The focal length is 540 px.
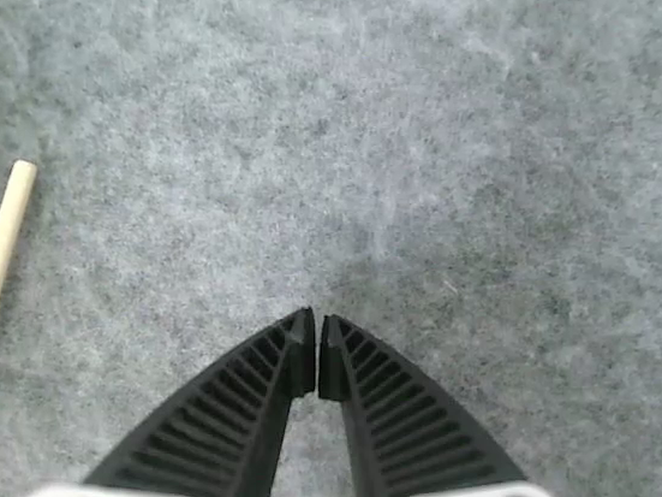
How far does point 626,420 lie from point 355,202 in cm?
8.8

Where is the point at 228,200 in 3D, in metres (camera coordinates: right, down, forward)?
(-0.029, -0.014, 0.155)

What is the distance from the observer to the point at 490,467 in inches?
3.25

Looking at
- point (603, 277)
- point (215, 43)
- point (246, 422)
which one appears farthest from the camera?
point (215, 43)

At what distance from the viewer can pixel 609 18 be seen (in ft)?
0.483

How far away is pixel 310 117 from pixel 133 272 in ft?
0.219

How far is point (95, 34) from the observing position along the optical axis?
0.168 m

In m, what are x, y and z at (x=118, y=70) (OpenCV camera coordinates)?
(-0.064, -0.053, 0.165)

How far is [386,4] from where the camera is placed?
0.157 meters

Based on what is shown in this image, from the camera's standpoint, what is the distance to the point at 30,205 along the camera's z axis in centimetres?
16.3

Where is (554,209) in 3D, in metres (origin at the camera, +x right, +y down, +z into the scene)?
(0.060, -0.010, 0.142)

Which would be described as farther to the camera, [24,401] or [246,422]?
[24,401]

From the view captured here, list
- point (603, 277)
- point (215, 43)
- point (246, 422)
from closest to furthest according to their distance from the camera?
point (246, 422), point (603, 277), point (215, 43)

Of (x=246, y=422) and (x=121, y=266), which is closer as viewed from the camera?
(x=246, y=422)

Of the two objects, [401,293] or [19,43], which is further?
[19,43]

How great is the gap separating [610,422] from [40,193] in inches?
6.62

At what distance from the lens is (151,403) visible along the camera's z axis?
150 millimetres

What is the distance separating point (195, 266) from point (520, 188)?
92mm

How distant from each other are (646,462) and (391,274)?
0.078 m

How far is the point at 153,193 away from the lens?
0.520 ft

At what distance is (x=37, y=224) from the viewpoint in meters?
0.161

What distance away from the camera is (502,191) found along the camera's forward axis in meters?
0.145
